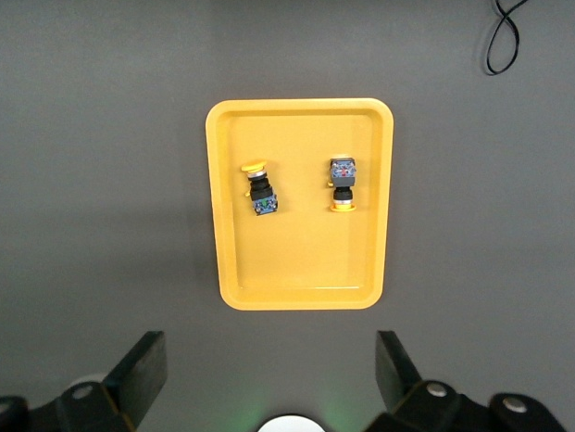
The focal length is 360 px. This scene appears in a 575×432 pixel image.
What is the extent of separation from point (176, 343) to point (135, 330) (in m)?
0.08

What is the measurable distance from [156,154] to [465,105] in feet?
1.53

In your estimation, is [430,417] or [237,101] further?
[237,101]

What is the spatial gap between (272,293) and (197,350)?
189mm

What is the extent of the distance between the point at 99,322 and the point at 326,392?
440mm

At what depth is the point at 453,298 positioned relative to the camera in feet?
2.01

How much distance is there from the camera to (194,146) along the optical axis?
21.46 inches

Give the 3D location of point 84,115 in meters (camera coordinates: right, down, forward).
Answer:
(-0.305, -0.151, 0.535)

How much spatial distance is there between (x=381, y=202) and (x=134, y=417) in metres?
0.47

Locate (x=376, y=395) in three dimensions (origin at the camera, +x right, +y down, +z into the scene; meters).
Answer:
(0.170, 0.342, 0.678)

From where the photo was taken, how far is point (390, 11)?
0.48 metres

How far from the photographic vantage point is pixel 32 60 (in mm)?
514

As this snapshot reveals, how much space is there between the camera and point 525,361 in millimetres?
648

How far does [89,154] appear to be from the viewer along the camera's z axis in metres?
0.55

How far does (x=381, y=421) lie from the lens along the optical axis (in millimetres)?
85

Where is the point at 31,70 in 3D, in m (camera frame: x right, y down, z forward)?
(-0.372, -0.211, 0.518)

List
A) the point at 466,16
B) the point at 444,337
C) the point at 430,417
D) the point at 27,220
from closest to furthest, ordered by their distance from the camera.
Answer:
the point at 430,417 < the point at 466,16 < the point at 27,220 < the point at 444,337

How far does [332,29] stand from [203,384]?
648mm

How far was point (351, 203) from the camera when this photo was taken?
0.54 m

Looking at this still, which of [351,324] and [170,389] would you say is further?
[170,389]

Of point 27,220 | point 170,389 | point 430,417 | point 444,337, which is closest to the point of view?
point 430,417

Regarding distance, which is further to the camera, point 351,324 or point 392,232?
point 351,324

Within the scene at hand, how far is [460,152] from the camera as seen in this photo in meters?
0.54
